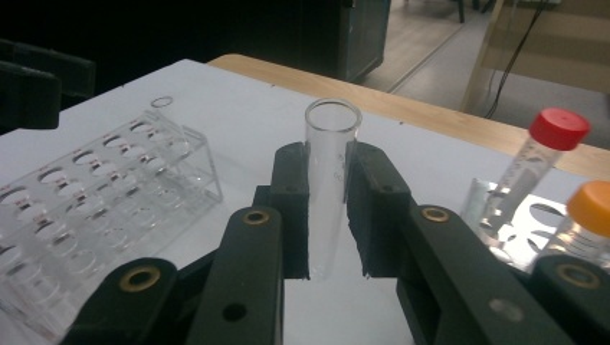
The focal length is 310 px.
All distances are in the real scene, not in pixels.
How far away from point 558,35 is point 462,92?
2.524 feet

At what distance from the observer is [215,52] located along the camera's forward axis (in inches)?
43.09

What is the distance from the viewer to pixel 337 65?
148.6cm

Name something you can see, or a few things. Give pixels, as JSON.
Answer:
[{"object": "open glass tube", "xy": [331, 178]}]

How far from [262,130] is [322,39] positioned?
1.18m

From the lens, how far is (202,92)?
1.492 ft

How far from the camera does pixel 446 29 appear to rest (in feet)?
9.13

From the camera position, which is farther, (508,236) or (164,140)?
(164,140)

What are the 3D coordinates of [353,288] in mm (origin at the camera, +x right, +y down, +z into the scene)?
(35, 84, 225)

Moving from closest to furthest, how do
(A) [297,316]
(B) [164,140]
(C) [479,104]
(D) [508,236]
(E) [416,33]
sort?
1. (D) [508,236]
2. (A) [297,316]
3. (B) [164,140]
4. (C) [479,104]
5. (E) [416,33]

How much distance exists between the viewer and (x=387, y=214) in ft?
0.25

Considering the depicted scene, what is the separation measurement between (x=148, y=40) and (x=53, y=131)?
57.0 cm

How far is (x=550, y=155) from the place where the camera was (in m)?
0.15

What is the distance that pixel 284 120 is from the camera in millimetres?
396

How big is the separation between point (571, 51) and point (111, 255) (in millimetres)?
1519

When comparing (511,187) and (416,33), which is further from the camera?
(416,33)

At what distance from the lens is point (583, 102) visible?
5.763 feet

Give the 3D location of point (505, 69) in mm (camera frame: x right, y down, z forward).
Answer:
(825, -421, 1274)
